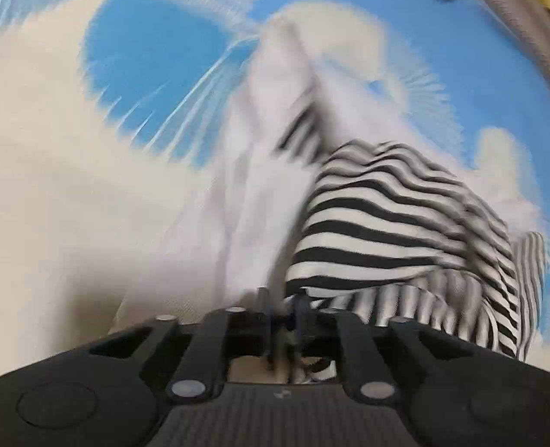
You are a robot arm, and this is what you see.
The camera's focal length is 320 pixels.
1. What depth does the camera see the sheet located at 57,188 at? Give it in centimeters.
around 16.3 centimeters
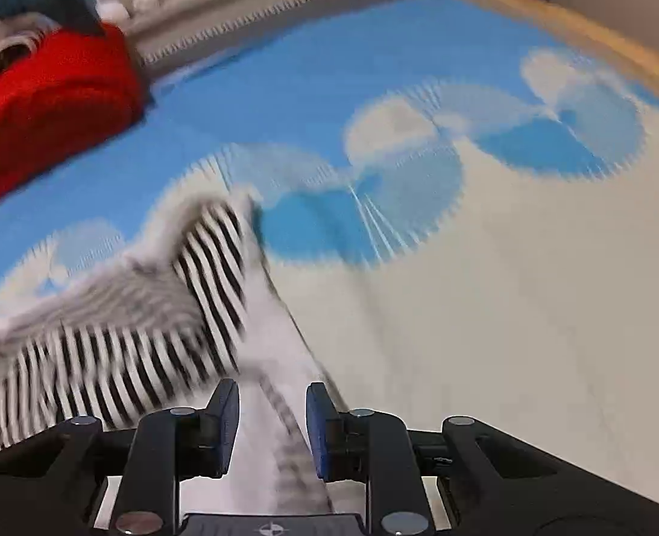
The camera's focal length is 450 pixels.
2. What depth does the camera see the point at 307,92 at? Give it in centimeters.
around 73.9 centimeters
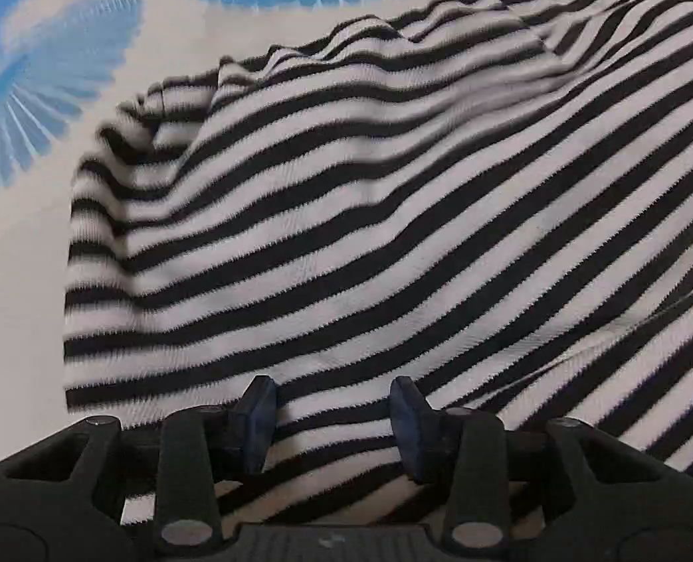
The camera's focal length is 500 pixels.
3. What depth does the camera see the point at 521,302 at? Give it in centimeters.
around 15.5 centimeters
